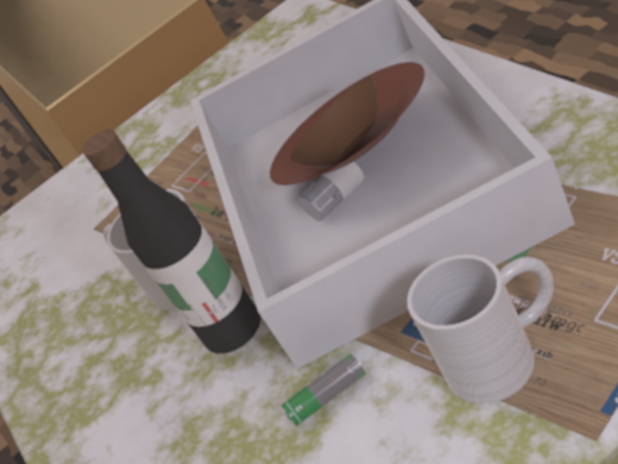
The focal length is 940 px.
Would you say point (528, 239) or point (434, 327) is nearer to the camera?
point (434, 327)

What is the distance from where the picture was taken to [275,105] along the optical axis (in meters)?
1.072

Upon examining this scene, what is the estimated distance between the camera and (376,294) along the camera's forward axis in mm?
771

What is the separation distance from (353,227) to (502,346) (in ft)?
0.863

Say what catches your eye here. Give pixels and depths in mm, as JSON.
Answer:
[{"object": "battery", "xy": [329, 190], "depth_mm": 904}, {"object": "bottle", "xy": [176, 250], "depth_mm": 770}, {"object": "mug", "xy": [486, 340], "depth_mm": 650}]

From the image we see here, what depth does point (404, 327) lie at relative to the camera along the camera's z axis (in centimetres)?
77.9

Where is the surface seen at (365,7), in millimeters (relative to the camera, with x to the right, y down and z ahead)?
(62, -247, 1035)

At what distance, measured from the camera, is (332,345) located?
31.15 inches

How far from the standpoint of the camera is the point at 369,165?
95.1 centimetres

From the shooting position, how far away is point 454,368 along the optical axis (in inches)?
26.50

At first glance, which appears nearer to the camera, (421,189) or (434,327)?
(434,327)

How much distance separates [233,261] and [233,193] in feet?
0.236

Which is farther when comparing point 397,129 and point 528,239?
point 397,129

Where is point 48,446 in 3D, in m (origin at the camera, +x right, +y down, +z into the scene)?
(-0.239, 0.196, 0.859)

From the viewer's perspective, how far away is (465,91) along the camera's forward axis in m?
0.895

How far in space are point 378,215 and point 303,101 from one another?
9.58 inches

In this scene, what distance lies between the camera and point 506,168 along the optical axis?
0.861 metres

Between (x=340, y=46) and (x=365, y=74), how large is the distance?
0.047 m
